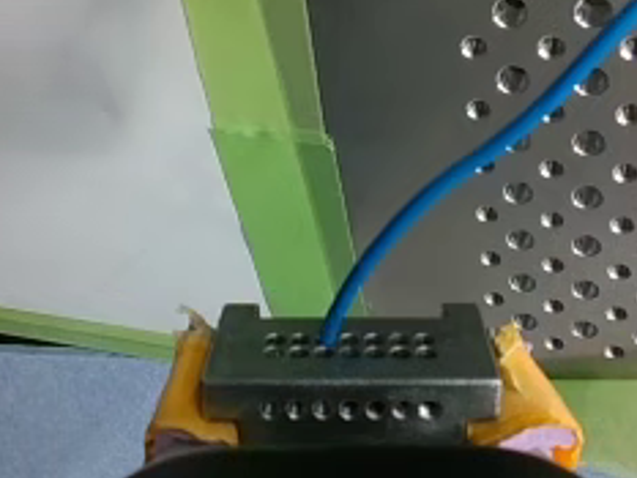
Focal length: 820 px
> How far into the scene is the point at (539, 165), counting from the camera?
About 0.243 meters.
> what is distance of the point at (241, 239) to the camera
The camera is 0.318 meters from the point at (241, 239).
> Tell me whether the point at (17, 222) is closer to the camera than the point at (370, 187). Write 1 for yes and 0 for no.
0
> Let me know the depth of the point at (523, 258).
The camera is 0.272 meters from the point at (523, 258).
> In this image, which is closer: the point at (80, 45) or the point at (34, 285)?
The point at (80, 45) is in front.
